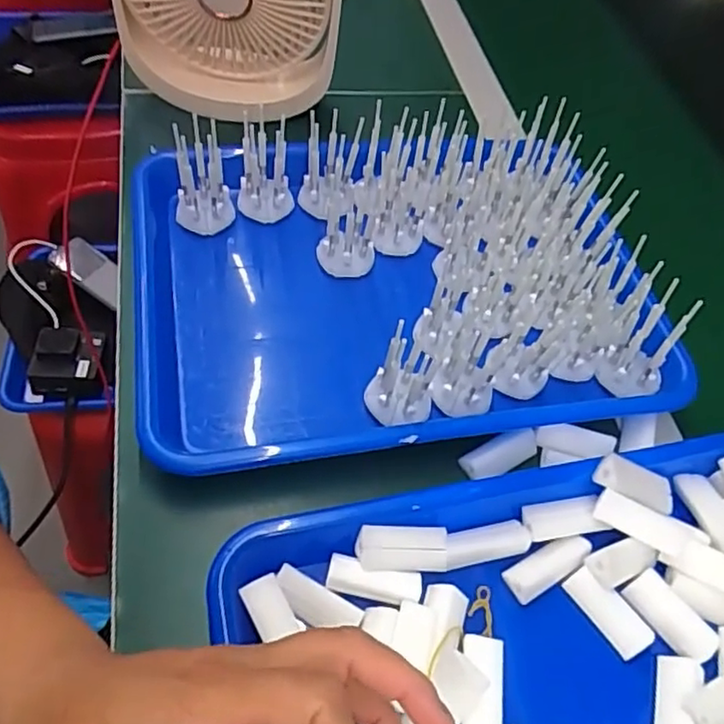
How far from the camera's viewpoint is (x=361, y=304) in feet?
1.37

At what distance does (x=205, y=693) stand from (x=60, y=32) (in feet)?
3.23

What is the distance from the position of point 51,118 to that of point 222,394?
0.67 metres

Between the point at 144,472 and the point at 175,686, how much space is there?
173 millimetres

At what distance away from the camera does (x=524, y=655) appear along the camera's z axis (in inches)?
12.24

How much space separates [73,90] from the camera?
847 millimetres

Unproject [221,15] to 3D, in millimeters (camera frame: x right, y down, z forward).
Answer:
(-101, -247, 451)

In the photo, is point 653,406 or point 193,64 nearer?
point 653,406

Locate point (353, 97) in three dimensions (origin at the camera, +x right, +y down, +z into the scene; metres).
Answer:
(-0.007, -0.231, 0.552)

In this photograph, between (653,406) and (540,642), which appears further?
(653,406)

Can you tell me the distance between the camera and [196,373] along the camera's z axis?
1.228 ft

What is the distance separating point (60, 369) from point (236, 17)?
1.389 ft

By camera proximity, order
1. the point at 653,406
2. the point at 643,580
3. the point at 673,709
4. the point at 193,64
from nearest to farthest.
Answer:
the point at 673,709 → the point at 643,580 → the point at 653,406 → the point at 193,64

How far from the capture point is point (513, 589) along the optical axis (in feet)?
1.06

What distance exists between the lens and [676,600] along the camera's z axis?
32.5cm

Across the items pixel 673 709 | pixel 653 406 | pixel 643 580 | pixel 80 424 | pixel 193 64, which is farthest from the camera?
pixel 80 424

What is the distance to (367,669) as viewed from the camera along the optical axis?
0.719 feet

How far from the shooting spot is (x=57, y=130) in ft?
2.77

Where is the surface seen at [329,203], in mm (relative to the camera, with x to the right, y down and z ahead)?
(-24, -114, 454)

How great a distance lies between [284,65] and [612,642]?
45.7cm

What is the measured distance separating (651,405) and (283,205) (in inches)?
10.78

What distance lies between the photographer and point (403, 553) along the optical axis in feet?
1.03

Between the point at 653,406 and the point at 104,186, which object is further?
the point at 104,186
